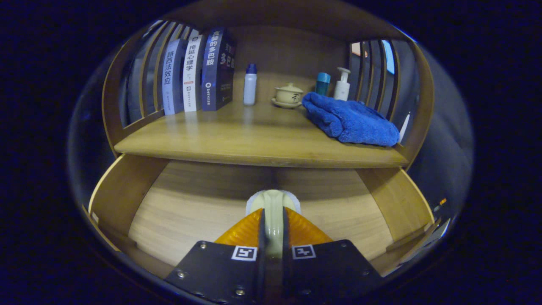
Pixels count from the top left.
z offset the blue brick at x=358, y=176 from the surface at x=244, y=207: not visible
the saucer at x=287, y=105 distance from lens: 33.0cm
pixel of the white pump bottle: x=342, y=84
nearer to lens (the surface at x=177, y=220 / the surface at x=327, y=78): the surface at x=177, y=220
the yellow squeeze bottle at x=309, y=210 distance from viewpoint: not found
